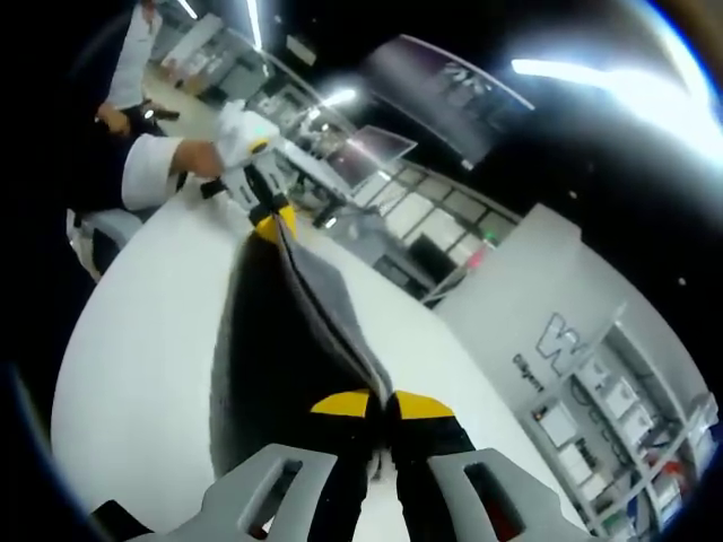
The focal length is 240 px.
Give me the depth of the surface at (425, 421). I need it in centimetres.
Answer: Estimated at 7 centimeters.
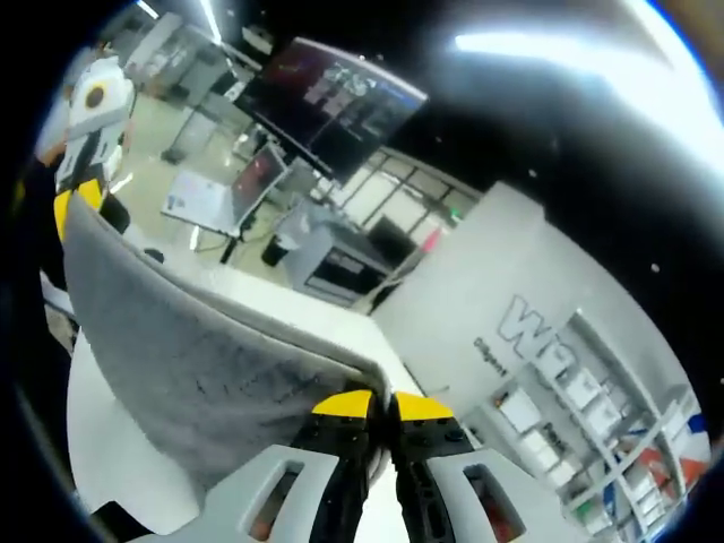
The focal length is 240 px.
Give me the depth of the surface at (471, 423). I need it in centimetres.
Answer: Estimated at 204 centimeters.
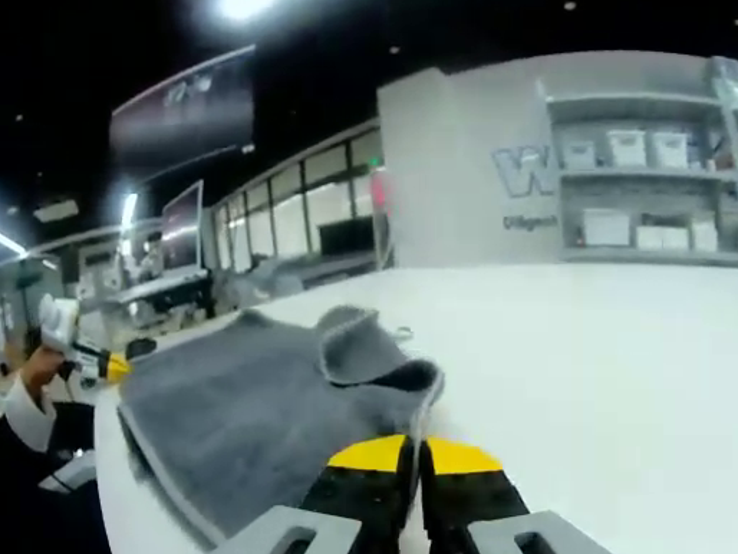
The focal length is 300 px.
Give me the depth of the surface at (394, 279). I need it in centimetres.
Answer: Estimated at 103 centimeters.
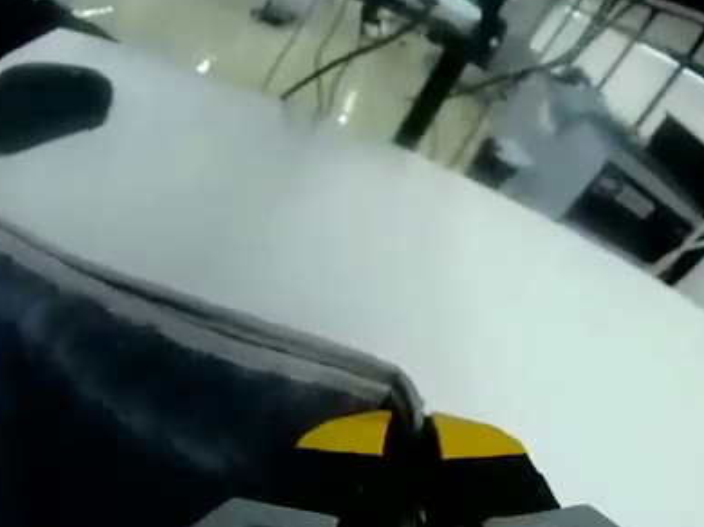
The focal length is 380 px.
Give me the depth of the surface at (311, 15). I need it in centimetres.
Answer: Estimated at 286 centimeters.
